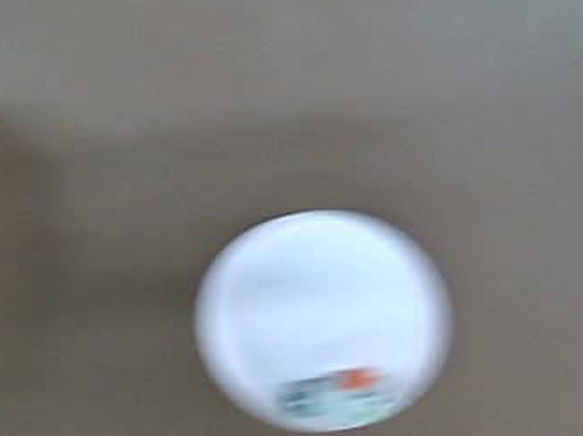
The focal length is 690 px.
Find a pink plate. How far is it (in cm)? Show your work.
Position in the image: (315, 300)
Endpoints: (195, 321), (451, 321)
Apparent size = 451 - 195 = 256 px
Actual size: about 20.8 cm
Depth = focal length * actual size / apparent size = 690 * 20.8 / 256 = 56.1 cm
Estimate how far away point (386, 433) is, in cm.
57.6
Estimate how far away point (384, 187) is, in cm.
51.5
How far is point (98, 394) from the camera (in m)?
0.601
